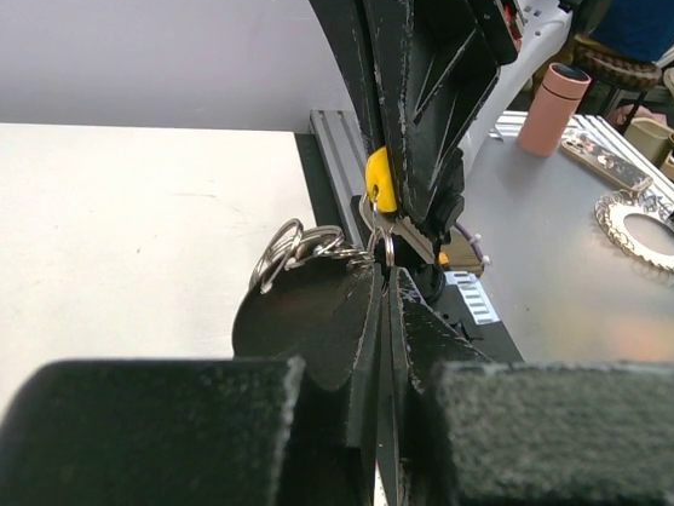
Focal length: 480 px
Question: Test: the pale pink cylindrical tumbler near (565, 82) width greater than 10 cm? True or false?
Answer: false

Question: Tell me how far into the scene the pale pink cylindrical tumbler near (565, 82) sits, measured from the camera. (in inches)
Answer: 27.5 in

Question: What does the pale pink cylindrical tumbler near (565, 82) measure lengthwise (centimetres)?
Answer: 14.2 cm

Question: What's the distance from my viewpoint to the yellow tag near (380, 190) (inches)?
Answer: 6.6 in

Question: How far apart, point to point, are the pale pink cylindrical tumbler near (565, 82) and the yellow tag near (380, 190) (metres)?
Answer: 0.624 m

